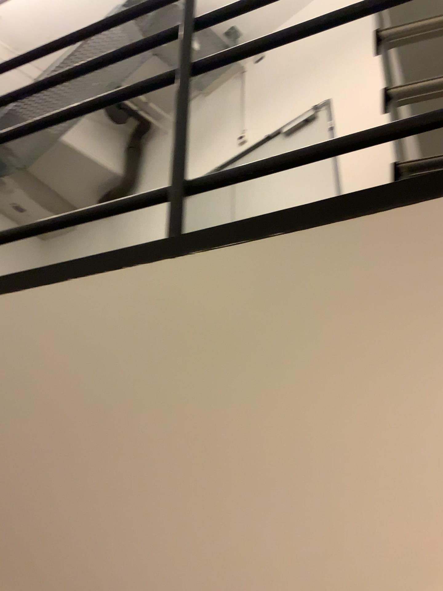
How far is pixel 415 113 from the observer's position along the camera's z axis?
1.19 m

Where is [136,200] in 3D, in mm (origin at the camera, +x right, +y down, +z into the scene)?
(-189, -198, 1102)

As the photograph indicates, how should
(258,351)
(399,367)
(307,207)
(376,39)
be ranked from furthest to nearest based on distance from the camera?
(376,39) > (307,207) > (258,351) > (399,367)

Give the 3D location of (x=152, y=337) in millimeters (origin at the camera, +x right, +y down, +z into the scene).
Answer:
(-118, 82, 852)

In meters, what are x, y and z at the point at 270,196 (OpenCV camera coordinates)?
(0.37, -0.69, 3.67)

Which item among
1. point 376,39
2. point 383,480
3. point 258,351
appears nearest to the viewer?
point 383,480

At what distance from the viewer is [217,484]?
0.69 metres

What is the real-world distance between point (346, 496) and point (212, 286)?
390 mm

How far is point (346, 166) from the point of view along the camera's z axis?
3.33 meters

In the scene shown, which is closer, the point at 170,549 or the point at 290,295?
the point at 170,549

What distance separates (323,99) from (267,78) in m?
0.79

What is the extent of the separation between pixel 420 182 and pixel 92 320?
65 centimetres

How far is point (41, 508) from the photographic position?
0.79 m

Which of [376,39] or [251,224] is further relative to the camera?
[376,39]

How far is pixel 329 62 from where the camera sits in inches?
149

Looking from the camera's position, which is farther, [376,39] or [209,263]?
[376,39]

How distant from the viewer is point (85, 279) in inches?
38.9

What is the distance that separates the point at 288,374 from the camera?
0.73 metres

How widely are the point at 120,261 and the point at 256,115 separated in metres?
3.62

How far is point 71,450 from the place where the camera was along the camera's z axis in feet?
2.66

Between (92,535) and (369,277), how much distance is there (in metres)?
0.56

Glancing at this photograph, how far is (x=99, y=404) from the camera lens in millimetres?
833

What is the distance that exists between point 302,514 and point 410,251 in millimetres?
405
